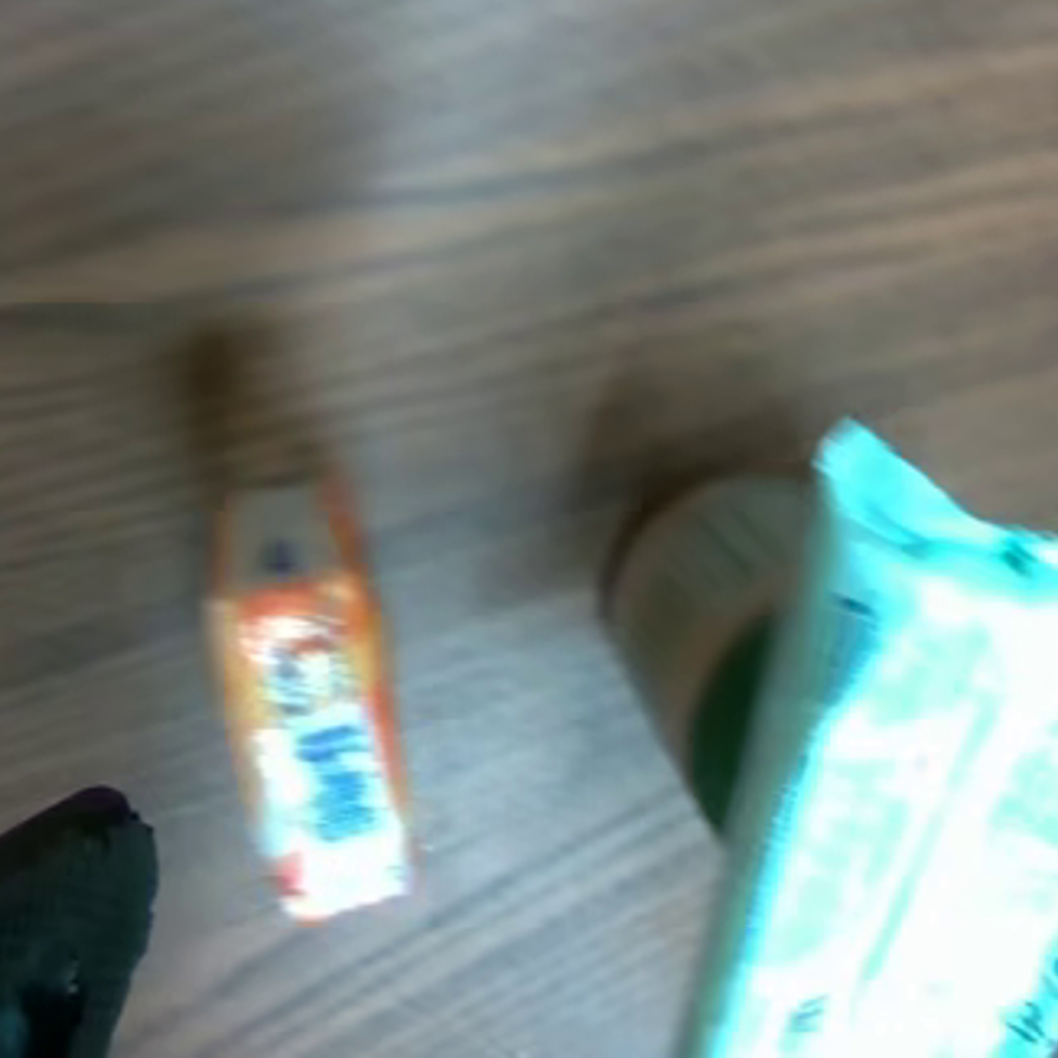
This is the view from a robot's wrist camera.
Which way should the orange packet located at [297, 633] be pushed to move it toward the nearest side edge of the photo, left or right?
[A] right
[B] left
Answer: B
Which way should I push the orange packet located at [297, 633] to get it farther from the green packet located at [935, 682]: left or right, from the camera's view?
[A] left
[B] right
Answer: A
